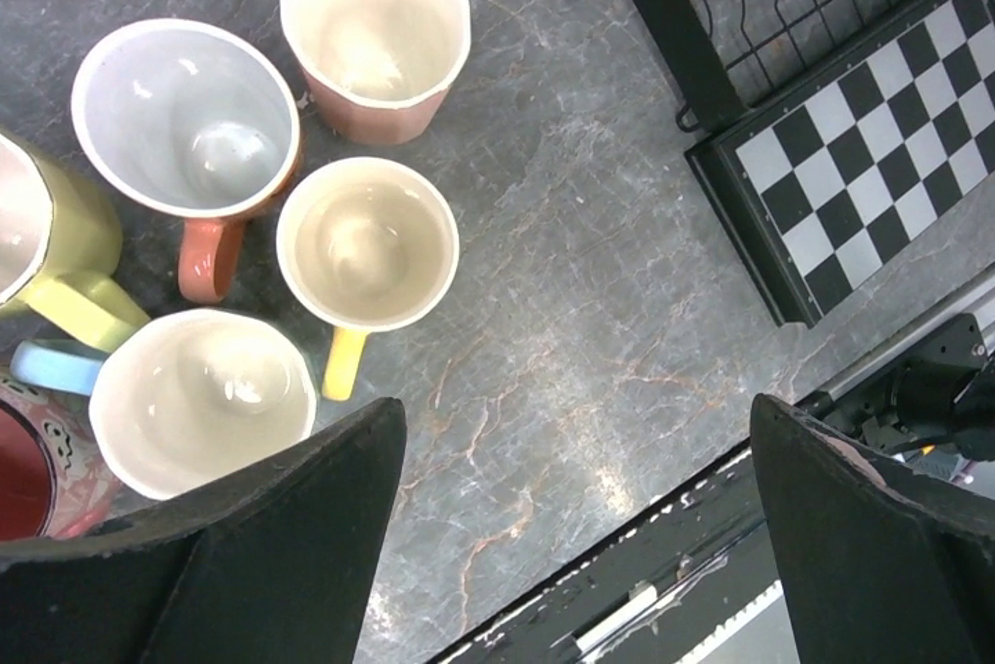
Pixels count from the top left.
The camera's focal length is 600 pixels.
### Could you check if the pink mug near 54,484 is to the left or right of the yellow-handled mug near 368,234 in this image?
left

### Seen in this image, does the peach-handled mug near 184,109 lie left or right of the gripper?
left

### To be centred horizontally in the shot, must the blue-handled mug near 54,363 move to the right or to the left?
right

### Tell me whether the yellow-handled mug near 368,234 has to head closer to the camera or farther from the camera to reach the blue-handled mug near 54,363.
closer

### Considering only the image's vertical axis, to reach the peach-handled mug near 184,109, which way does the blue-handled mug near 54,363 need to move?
up

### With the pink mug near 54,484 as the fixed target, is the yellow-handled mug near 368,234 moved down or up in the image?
down

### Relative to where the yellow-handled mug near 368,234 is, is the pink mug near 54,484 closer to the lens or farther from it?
closer

